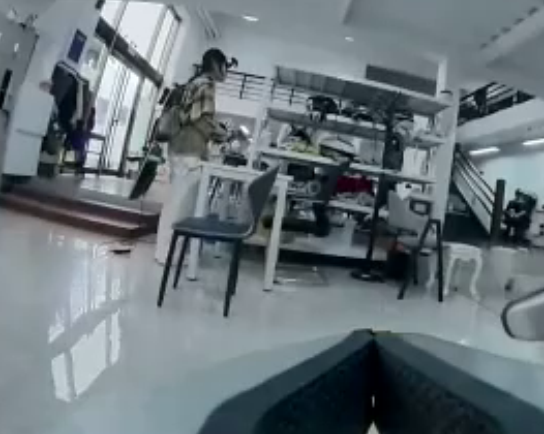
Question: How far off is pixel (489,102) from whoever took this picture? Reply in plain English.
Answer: From where the picture was taken, pixel (489,102) is about 4108 millimeters away.

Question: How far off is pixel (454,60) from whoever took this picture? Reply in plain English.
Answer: From where the picture was taken, pixel (454,60) is about 3087 millimeters away.

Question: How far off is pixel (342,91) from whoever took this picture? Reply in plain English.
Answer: From where the picture was taken, pixel (342,91) is about 3091 millimeters away.

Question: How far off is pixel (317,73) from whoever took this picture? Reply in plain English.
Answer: From where the picture was taken, pixel (317,73) is about 2803 millimeters away.

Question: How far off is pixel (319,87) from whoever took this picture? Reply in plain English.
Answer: From where the picture was taken, pixel (319,87) is about 3137 millimeters away.

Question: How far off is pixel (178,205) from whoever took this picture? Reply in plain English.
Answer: From where the picture was taken, pixel (178,205) is about 2275 millimeters away.

